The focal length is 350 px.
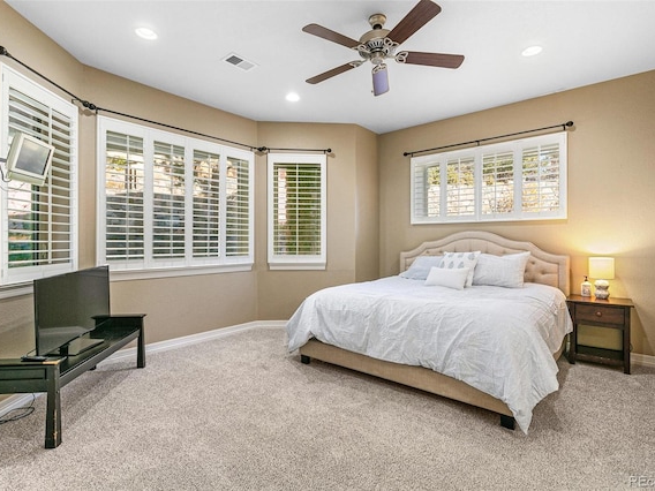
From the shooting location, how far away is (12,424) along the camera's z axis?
2.43 meters

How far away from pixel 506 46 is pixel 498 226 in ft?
7.23

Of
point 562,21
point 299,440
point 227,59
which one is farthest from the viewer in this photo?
point 227,59

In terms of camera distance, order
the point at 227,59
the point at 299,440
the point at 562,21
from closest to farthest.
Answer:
the point at 299,440 < the point at 562,21 < the point at 227,59

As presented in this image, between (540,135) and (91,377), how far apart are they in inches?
214

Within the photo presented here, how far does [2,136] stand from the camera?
2.56m

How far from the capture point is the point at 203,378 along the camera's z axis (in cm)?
323

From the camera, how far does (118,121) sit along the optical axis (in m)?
3.73

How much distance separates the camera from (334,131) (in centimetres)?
517

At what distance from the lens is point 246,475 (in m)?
1.88

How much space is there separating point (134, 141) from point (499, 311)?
3980 mm

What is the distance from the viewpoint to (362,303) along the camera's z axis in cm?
310

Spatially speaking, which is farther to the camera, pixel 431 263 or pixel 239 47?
pixel 431 263

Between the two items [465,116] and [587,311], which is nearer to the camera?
[587,311]

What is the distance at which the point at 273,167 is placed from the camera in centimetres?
515

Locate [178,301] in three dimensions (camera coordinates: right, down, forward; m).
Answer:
(-1.80, 0.67, 4.23)

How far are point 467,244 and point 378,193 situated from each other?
1.71 m

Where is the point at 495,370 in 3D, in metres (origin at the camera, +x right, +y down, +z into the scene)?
(1.09, 0.81, 2.23)

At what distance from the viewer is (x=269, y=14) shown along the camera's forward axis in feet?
8.80

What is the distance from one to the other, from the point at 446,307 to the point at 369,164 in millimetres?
3349

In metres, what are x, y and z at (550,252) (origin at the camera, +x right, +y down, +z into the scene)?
(2.64, 0.09, 4.06)

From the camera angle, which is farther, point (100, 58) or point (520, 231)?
point (520, 231)

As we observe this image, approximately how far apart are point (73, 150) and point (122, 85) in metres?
0.95
